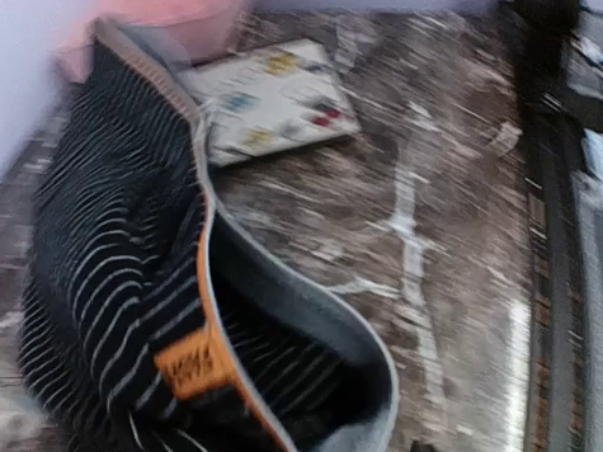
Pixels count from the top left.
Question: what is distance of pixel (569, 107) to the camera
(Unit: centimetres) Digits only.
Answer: 43.7

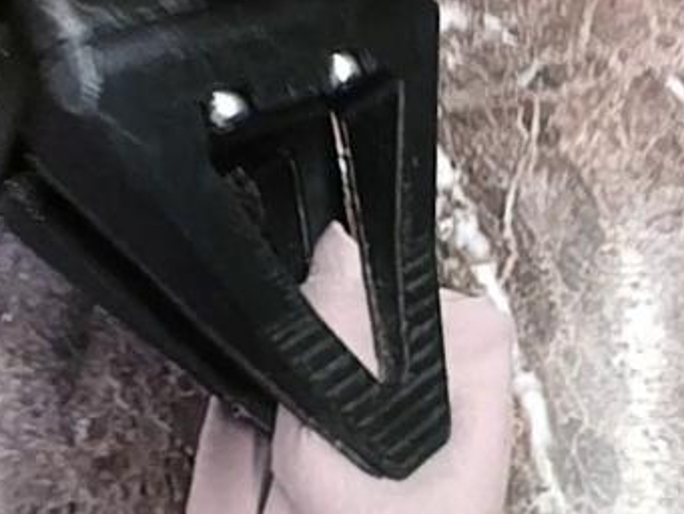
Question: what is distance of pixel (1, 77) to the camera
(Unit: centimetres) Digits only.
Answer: 8.8

